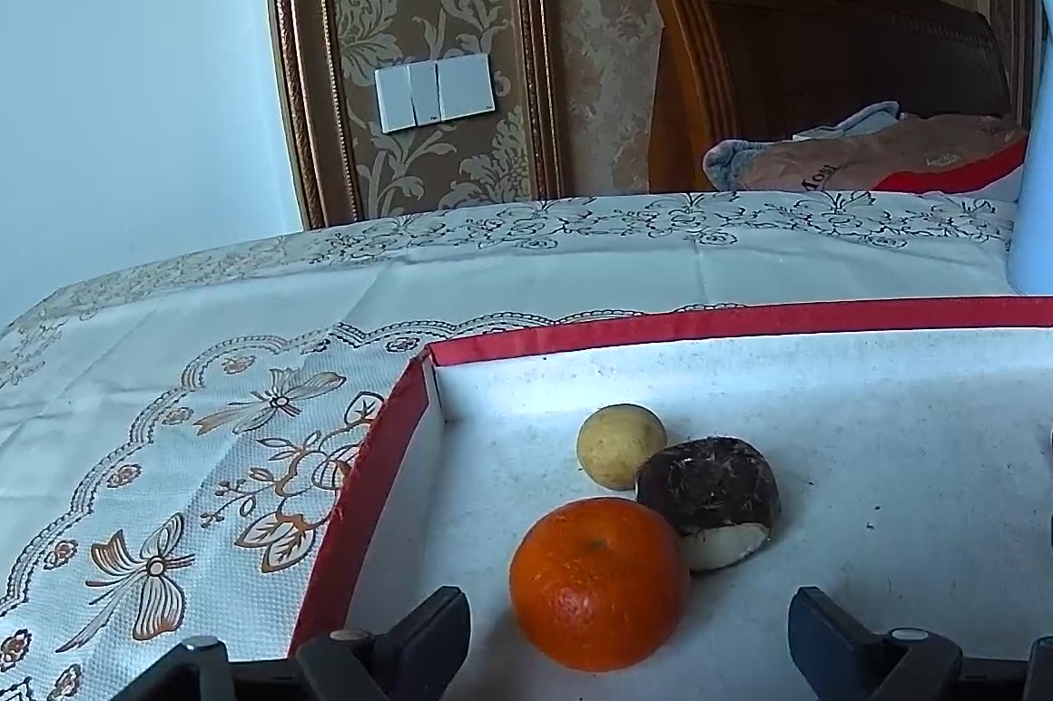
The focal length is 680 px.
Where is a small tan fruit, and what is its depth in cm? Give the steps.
Location: (619, 436)
Opposite edges: (591, 477), (644, 408)
Apparent size = √((644 - 591)² + (477 - 408)²) = 87 px
Real size ≈ 2.8 cm
Distance = focal length × real size / apparent size = 680 × 2.8 / 87 = 21.9 cm
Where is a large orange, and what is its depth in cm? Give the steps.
Location: (599, 576)
Opposite edges: (514, 610), (682, 559)
Apparent size = √((682 - 514)² + (610 - 559)²) = 176 px
Real size ≈ 4.2 cm
Distance = focal length × real size / apparent size = 680 × 4.2 / 176 = 16.2 cm
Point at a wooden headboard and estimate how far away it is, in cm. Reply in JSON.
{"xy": [775, 47], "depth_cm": 114.5}
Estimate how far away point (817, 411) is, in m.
0.253
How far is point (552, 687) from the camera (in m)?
0.159
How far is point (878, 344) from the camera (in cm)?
26.3
